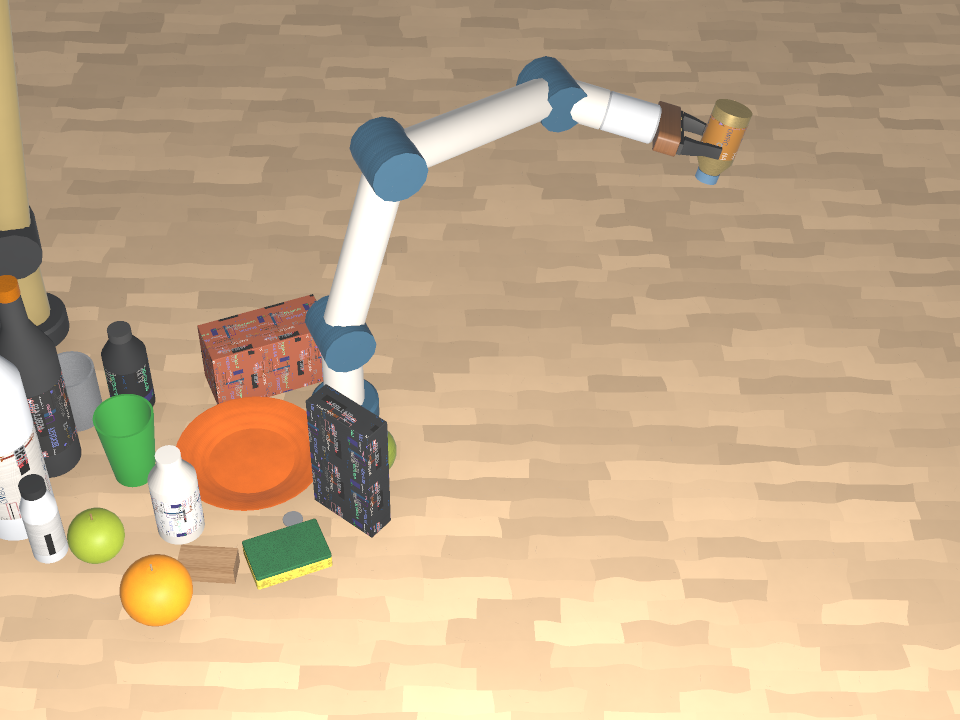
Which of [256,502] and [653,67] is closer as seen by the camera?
[256,502]

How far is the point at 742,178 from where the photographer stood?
7.909ft

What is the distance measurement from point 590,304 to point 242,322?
503mm

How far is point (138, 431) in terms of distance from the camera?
6.160ft

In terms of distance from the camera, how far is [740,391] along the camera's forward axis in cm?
208.9

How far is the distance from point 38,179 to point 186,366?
486 mm

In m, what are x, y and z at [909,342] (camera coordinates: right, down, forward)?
(0.602, -0.025, 2.161)

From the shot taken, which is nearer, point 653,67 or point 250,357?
point 250,357

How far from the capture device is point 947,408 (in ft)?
6.803

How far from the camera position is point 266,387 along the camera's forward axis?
2.051 m

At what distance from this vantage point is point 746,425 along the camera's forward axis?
204.6 centimetres

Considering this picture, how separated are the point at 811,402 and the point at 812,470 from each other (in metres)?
0.121

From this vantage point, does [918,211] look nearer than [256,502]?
No

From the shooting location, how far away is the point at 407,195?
69.91 inches

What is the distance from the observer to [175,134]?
2.463 metres

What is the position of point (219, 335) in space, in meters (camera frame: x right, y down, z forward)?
(-0.339, -0.032, 2.010)

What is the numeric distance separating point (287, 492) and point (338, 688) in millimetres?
286
